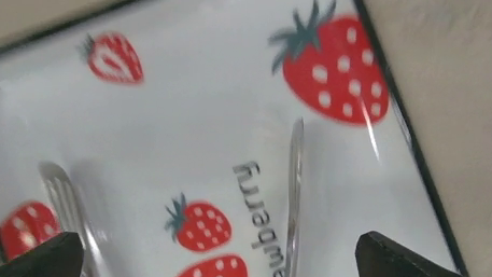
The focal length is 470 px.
1. The strawberry-print tray at [153, 94]: still ahead of the fingertips after they advance 9 cm in the direction they face? Reply YES or NO.
YES
2. Side of the strawberry-print tray at [153, 94] with respect to the end effector: left or right?
Left
